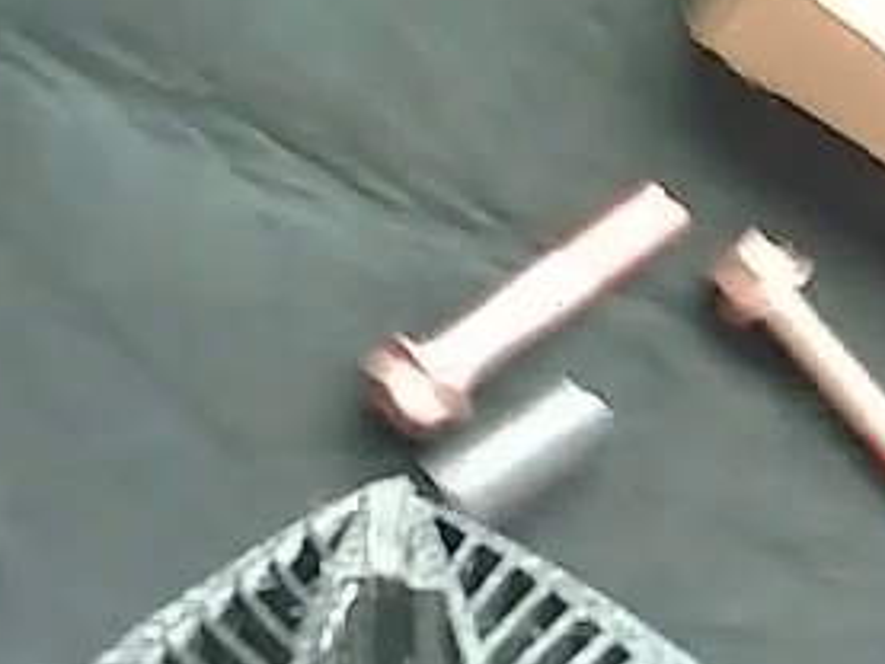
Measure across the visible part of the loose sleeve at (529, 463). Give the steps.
True span ≈ 1.6 cm
Opposite edges: (502, 416), (545, 491)
Apparent span = √((545 − 502)² + (491 − 416)²) = 86 px
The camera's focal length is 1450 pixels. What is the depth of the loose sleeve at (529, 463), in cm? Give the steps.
Distance = focal length × true span ÷ apparent span = 1450 × 1.6 ÷ 86 = 27.0 cm
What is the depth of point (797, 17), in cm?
26.6
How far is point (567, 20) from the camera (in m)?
0.292
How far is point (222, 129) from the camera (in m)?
0.270
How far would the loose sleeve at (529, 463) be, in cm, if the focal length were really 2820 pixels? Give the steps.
Distance = focal length × true span ÷ apparent span = 2820 × 1.6 ÷ 86 = 52.5 cm
